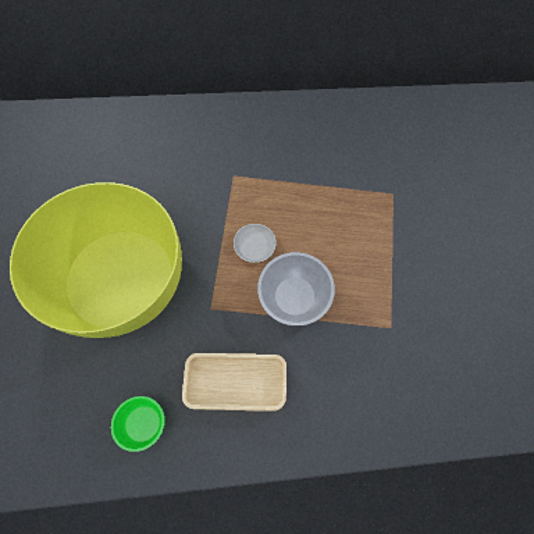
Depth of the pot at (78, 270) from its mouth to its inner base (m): 0.100
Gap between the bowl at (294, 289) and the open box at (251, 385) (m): 0.043
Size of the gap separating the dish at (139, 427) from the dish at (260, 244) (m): 0.234
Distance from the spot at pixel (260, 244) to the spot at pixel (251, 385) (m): 0.217
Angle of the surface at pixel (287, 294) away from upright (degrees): 90
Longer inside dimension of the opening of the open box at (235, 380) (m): 0.128
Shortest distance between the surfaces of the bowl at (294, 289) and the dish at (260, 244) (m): 0.023
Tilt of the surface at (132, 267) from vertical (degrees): 90
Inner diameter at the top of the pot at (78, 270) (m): 0.206
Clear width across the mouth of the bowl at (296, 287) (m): 0.101
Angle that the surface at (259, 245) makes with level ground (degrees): 0
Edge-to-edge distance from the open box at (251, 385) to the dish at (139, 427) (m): 0.028
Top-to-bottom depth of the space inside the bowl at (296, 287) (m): 0.039
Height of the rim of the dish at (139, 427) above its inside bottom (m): 0.023
